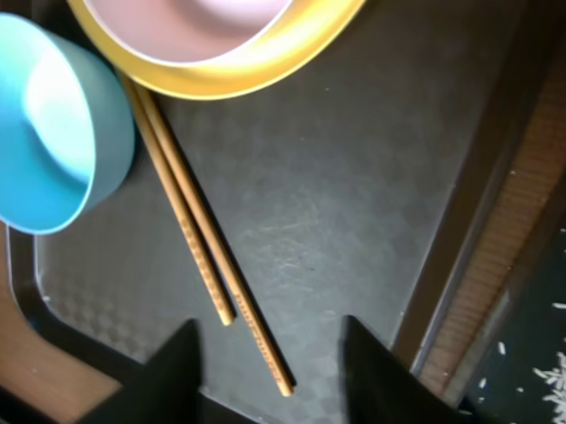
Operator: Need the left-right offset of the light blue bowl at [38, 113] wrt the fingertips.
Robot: Left: 15.8 cm.
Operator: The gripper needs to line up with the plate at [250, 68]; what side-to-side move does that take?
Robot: Left: 0.7 cm.
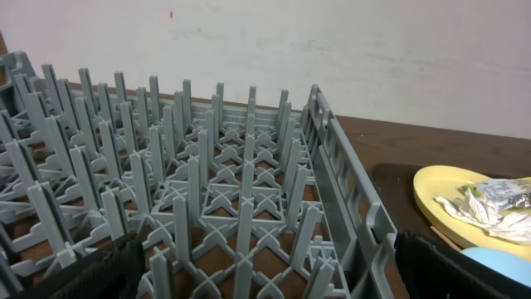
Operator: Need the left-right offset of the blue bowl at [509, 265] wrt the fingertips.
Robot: Right: 23.5 cm.
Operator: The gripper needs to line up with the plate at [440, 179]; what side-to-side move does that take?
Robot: Right: 27.3 cm.
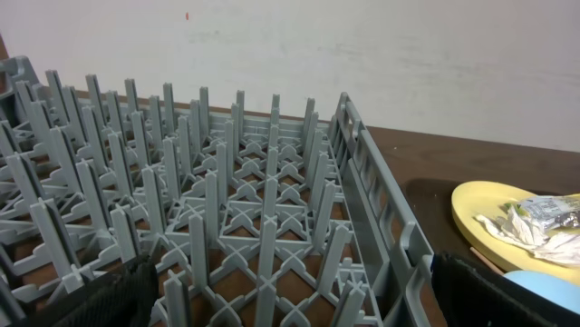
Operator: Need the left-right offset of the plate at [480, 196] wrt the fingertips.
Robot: Right: 27.4 cm.
